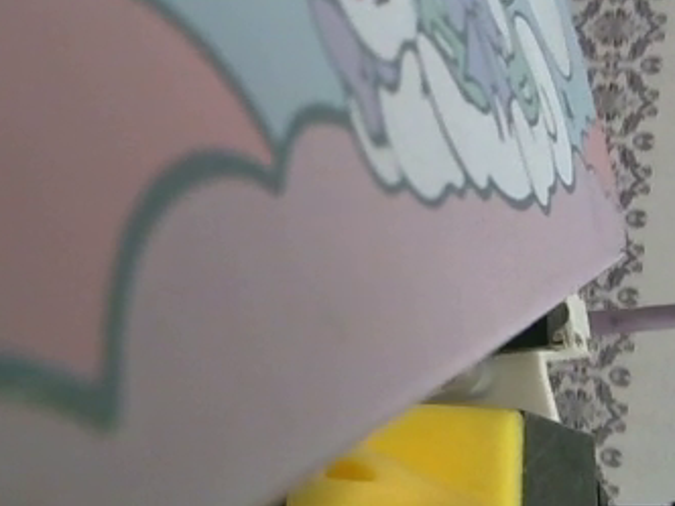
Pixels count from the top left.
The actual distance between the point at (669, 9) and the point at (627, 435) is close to thirty-three centimetres.
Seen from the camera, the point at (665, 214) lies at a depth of sixty-three centimetres.
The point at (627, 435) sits sixty-three centimetres from the camera.
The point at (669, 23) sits sixty-four centimetres from the camera.
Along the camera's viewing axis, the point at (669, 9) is sixty-four centimetres out.
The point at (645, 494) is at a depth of sixty-three centimetres.
